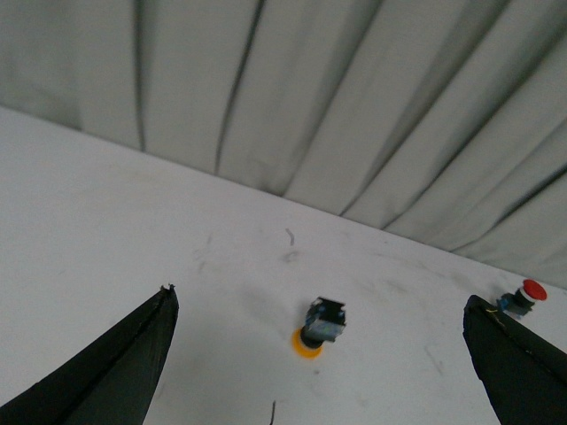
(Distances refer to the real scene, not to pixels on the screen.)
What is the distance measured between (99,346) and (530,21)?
488 millimetres

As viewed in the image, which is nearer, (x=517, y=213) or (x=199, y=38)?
(x=199, y=38)

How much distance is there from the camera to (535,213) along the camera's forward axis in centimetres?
55.2

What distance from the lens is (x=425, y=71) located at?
0.411 m

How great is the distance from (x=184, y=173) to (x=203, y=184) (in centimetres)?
3.7

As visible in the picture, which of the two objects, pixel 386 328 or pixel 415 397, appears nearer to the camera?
pixel 415 397

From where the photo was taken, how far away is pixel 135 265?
1.398 feet

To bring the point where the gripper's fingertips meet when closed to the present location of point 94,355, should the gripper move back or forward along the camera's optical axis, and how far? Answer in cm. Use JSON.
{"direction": "back", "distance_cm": 3.1}

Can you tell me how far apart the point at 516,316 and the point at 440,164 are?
28.0 cm

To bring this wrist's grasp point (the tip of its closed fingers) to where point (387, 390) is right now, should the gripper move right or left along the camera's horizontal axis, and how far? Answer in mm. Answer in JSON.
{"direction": "right", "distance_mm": 113}

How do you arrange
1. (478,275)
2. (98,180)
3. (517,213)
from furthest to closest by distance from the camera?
(478,275) → (517,213) → (98,180)

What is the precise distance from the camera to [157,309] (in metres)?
0.086

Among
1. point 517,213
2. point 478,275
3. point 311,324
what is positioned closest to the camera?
point 311,324

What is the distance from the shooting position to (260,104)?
0.472 metres

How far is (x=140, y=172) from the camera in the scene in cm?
54.5

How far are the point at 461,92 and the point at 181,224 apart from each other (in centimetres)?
40.2

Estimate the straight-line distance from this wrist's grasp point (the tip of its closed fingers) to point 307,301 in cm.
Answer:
38.2

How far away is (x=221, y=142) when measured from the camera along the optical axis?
533 millimetres

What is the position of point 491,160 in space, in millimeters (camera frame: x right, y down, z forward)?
(283, -77, 480)

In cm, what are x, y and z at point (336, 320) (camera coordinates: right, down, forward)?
(5.4, 10.7, 36.6)

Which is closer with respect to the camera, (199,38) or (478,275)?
(199,38)

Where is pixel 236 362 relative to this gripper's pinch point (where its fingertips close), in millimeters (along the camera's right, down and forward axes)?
(-61, 135, 278)

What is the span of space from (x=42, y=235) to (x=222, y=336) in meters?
0.245

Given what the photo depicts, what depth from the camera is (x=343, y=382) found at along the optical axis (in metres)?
0.404

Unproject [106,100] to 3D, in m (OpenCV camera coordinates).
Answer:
(-0.251, -0.165, 0.495)

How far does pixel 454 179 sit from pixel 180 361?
1.434 ft

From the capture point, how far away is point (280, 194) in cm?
60.5
